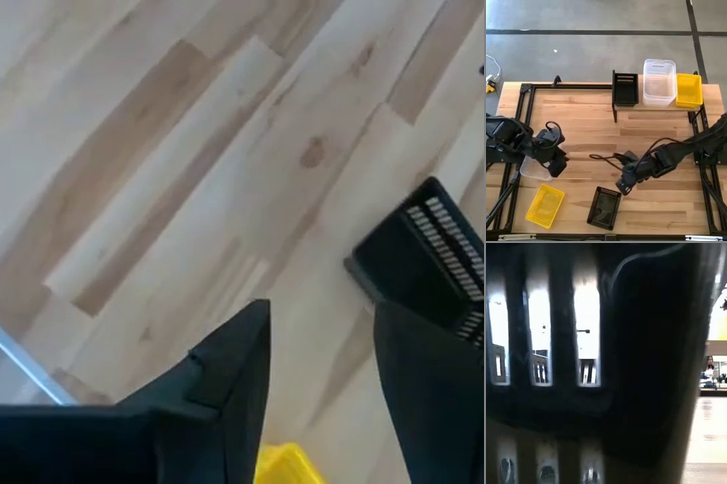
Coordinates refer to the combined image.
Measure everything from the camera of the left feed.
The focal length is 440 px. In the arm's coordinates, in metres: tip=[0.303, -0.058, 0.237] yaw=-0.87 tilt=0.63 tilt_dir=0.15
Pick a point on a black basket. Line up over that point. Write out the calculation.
Black basket: at (448, 262)
Where the gripper would land: (189, 323)
Error right in the picture ≈ 0.246 m
Error up in the picture ≈ 0.058 m
Picture right, in the arm's axes = (cos(yaw), sin(yaw)) = (cos(-0.87), sin(-0.87)) = (0.645, -0.764)
Picture up, in the arm's axes = (-sin(yaw), cos(yaw)) = (0.764, 0.645)
Move = error right × picture right + error up × picture up = 0.246 × (0.645, -0.764) + 0.058 × (0.764, 0.645) = (0.203, -0.151) m
Goal = tip + move = (0.303, -0.058) + (0.203, -0.151) = (0.506, -0.209) m
Distance to move = √(0.203² + (-0.151)²) = 0.253 m
Lined up before the move (within 0.02 m)? 0.253 ≥ 0.02, so no
